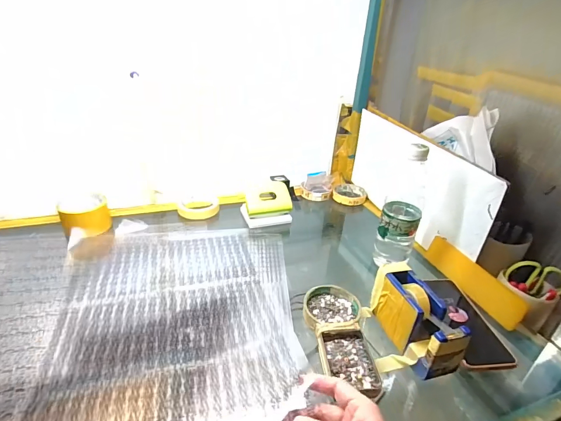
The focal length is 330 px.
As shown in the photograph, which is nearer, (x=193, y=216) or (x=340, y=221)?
(x=193, y=216)

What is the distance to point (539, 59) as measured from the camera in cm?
58.3

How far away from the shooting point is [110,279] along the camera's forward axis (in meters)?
0.55

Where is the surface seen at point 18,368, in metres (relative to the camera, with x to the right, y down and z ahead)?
(-0.318, 0.192, 0.402)

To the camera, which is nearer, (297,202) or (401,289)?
(401,289)

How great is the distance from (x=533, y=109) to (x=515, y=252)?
254 millimetres

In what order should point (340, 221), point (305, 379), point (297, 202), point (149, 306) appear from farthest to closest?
point (340, 221), point (297, 202), point (149, 306), point (305, 379)

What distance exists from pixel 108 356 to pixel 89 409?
6.7 cm

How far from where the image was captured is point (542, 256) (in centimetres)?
57.3

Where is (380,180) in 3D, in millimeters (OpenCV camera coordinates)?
(250, -75, 829)

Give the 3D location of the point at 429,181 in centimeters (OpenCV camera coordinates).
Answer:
(29.6, -5.7, 65.5)

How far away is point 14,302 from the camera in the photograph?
0.50 meters

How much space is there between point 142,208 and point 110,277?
239 mm

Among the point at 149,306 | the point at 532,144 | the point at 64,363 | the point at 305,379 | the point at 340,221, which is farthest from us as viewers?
the point at 340,221

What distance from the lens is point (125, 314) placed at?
0.48 m

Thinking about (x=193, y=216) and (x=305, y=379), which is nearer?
(x=305, y=379)

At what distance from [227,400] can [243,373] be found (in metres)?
0.03

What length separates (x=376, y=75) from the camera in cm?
89.2

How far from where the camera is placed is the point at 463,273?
22.68 inches

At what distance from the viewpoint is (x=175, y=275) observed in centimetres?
56.2

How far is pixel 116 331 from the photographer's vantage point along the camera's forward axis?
45.6 centimetres

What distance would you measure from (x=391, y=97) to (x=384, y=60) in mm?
134

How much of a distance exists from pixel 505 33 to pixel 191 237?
0.73 meters
